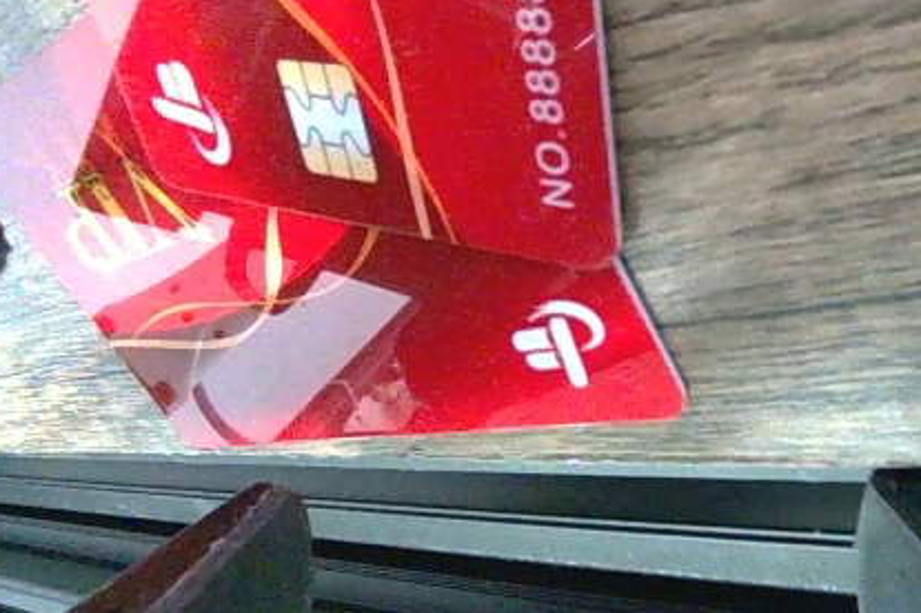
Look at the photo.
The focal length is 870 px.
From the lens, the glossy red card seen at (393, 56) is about 6.8 cm away.
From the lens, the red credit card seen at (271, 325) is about 9.9 cm away.
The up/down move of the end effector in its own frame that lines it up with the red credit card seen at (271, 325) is 1.9 cm up.
